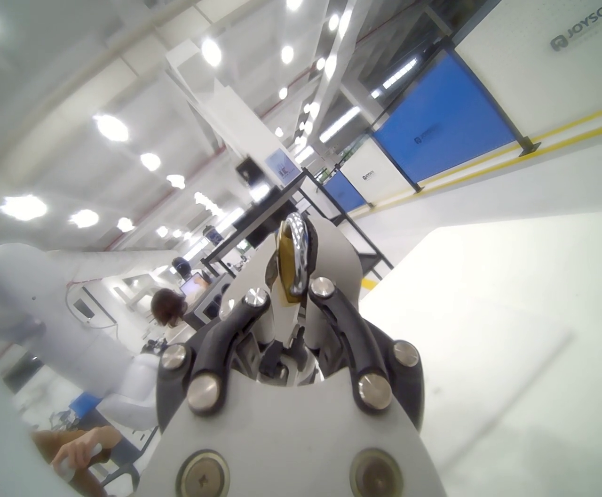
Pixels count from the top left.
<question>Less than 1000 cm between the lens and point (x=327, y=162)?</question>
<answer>Yes.</answer>
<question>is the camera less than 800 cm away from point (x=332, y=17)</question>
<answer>Yes.</answer>
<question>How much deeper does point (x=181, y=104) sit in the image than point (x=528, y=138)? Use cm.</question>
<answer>145</answer>
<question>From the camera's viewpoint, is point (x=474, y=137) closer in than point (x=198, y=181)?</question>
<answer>Yes.</answer>
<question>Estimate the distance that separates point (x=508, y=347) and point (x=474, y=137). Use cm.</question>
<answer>249</answer>
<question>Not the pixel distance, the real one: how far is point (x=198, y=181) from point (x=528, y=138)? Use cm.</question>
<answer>513</answer>
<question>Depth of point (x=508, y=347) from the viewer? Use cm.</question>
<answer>27</answer>
